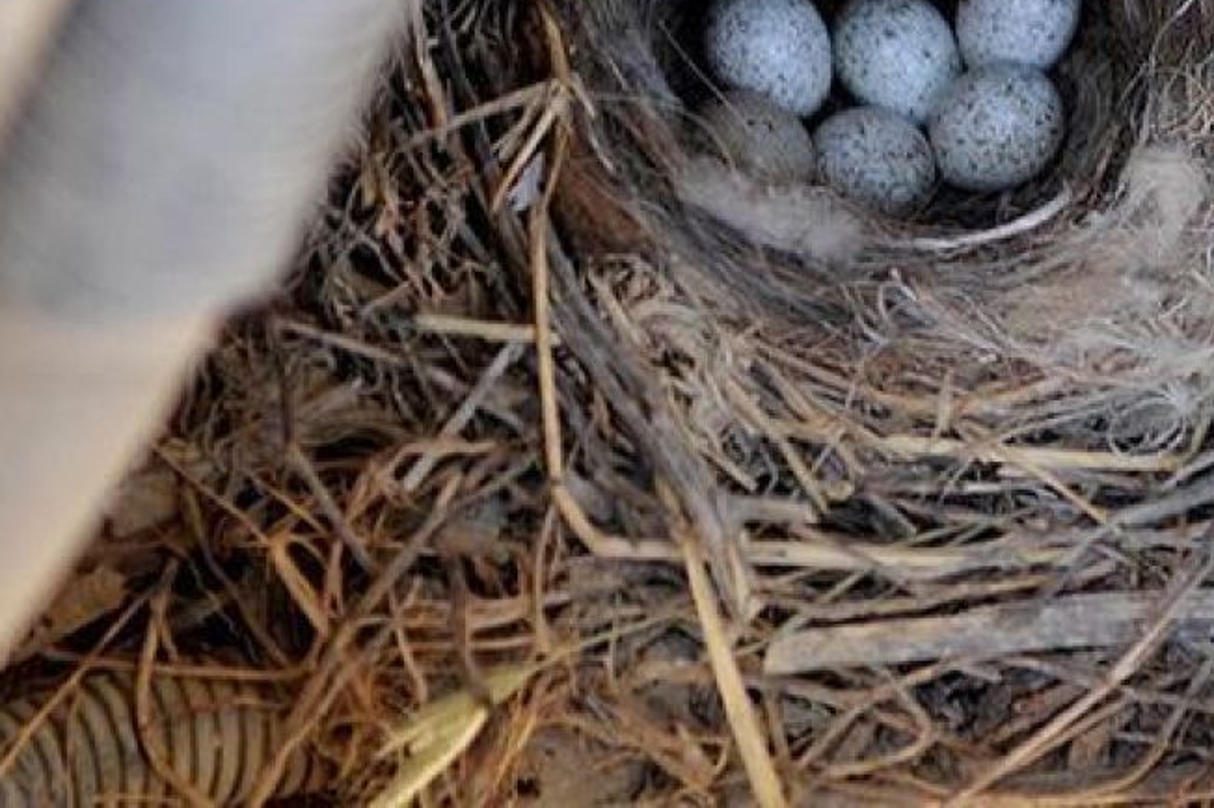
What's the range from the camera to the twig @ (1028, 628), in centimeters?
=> 57.9 cm
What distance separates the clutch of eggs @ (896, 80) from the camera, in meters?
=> 0.663 m
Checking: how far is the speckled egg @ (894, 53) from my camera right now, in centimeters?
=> 66.3 cm
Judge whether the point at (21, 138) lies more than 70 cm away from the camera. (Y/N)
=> N
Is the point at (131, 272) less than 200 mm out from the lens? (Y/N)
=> N
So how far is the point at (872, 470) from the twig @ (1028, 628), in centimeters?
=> 3.2 cm
